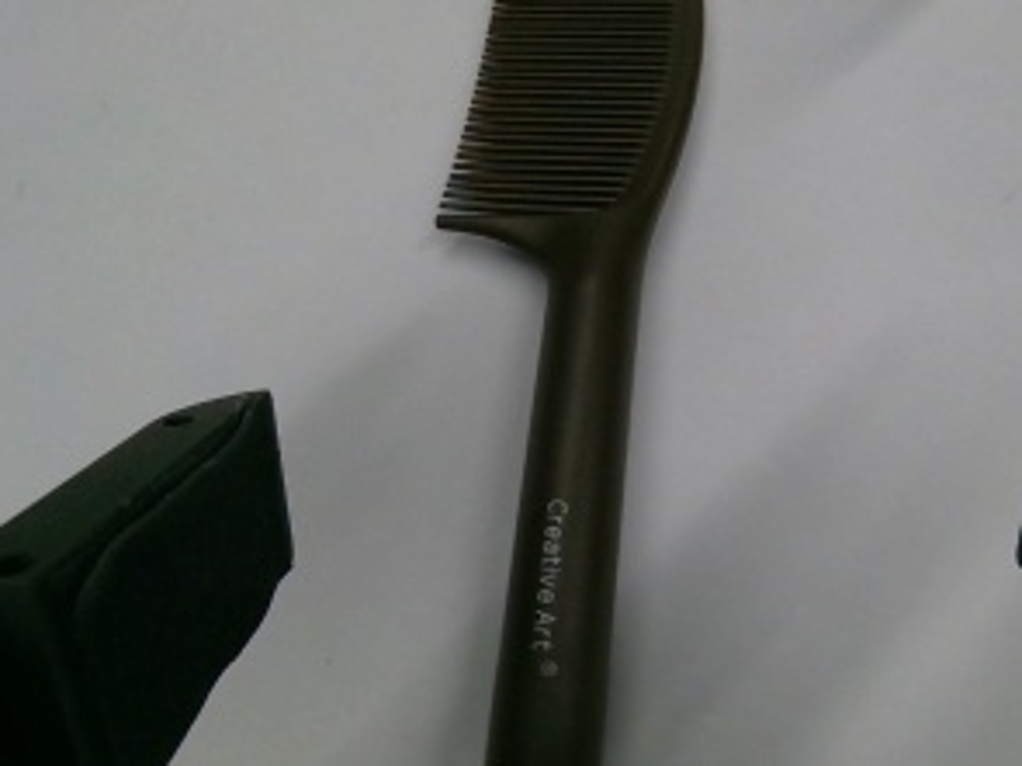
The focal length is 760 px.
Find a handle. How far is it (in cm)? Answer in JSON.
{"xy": [549, 705], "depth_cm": 11.6}
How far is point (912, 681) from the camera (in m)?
0.137
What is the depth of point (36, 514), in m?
0.064
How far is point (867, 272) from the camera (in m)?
0.163
